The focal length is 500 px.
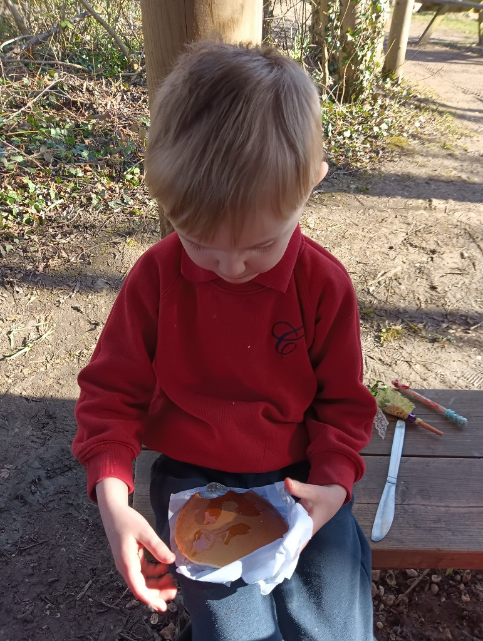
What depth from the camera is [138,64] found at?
515 cm

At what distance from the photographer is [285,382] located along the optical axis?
1421 millimetres

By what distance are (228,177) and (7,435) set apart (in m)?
2.01

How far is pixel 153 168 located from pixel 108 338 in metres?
0.52

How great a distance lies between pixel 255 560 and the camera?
3.86 ft

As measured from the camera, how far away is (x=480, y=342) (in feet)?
9.80

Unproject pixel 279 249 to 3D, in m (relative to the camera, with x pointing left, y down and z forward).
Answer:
(-0.09, -0.16, 1.15)

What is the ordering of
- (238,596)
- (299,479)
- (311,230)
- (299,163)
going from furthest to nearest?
(311,230) → (299,479) → (238,596) → (299,163)

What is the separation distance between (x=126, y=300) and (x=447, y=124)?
18.3 ft

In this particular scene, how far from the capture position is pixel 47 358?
281 centimetres

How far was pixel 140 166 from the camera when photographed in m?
4.11

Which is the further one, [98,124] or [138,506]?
[98,124]

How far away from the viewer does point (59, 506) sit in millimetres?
2148

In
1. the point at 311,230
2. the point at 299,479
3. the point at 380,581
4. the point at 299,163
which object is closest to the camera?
the point at 299,163

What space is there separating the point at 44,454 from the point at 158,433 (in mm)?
1154

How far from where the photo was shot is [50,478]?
2.24 meters

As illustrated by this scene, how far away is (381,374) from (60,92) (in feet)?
12.3

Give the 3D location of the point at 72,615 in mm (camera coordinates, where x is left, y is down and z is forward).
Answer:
(621, 1082, 1829)

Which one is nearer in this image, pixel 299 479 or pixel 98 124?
pixel 299 479

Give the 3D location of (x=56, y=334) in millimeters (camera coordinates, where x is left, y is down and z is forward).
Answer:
(1099, 84, 2963)

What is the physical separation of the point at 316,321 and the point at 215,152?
59 cm

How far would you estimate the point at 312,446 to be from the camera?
140 centimetres

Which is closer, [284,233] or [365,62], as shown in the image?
[284,233]
